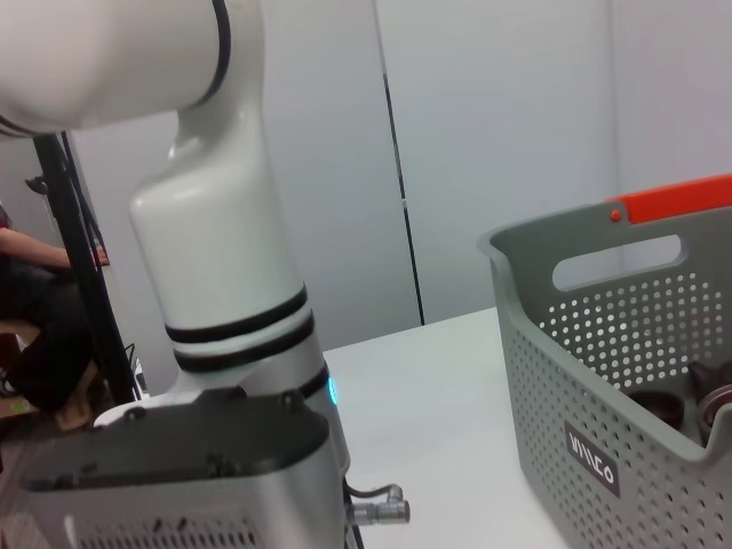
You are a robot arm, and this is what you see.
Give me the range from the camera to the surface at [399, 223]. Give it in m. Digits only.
0.936
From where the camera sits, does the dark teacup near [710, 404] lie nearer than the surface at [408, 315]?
yes
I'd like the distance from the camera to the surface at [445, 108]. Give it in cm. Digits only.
88.3
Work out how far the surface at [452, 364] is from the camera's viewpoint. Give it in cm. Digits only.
74.7
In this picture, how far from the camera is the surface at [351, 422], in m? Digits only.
0.669
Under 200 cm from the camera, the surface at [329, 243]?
yes
